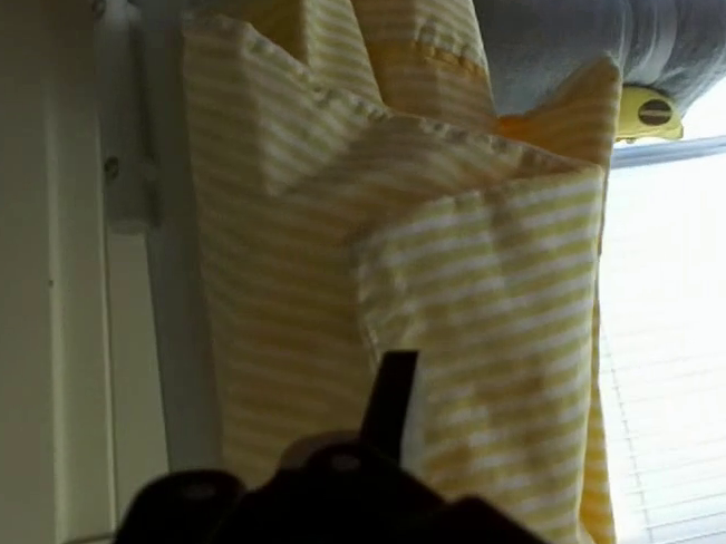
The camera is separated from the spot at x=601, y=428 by 278 millimeters.
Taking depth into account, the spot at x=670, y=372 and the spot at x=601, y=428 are 774 millimeters apart.
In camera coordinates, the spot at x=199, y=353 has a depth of 343 millimeters.
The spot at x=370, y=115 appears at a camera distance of 317 millimeters.
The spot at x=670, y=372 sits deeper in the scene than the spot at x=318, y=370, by 697 millimeters.
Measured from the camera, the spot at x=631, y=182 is 1056 millimeters away.
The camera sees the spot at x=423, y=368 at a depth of 255 millimeters.
